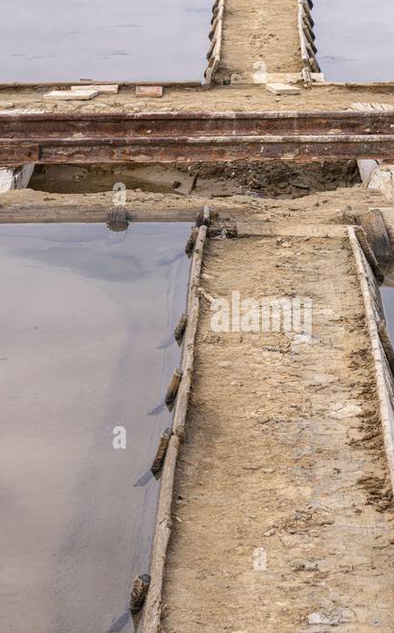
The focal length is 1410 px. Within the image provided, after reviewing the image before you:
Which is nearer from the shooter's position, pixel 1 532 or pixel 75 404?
pixel 1 532

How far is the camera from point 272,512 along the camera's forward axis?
6477 mm

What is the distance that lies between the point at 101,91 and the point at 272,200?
273 cm

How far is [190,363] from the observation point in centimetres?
781

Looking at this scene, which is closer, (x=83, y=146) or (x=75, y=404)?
(x=75, y=404)

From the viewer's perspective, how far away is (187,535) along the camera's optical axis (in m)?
6.31

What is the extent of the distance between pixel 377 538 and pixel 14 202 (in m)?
5.46

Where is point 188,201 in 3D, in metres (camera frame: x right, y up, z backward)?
(-0.06, 0.86, -10.68)

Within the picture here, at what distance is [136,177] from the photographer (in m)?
11.6

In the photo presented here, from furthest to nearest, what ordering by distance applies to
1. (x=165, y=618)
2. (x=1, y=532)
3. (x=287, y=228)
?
(x=287, y=228)
(x=1, y=532)
(x=165, y=618)

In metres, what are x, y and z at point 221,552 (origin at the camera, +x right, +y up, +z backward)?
(0.11, -1.04, -6.17)

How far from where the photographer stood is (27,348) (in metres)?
9.13

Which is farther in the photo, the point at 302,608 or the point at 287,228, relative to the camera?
the point at 287,228

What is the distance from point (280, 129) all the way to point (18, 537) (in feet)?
17.7

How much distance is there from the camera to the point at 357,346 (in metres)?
8.17

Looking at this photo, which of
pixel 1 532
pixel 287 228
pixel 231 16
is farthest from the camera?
pixel 231 16

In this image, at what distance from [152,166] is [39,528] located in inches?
202

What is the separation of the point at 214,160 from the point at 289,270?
2.24 meters

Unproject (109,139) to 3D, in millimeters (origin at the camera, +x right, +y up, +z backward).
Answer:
(-701, 1432, -11477)

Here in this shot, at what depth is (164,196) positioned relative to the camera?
429 inches

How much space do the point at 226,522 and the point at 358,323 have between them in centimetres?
239

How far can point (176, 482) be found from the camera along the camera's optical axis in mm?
6732

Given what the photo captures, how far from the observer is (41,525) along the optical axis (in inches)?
280
